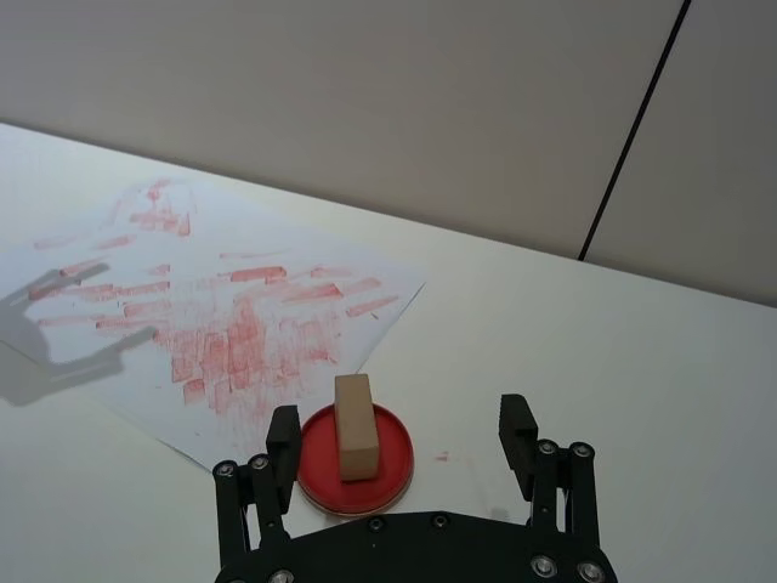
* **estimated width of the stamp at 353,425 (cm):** 1.9
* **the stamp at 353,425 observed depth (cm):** 23.4
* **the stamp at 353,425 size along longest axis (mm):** 53
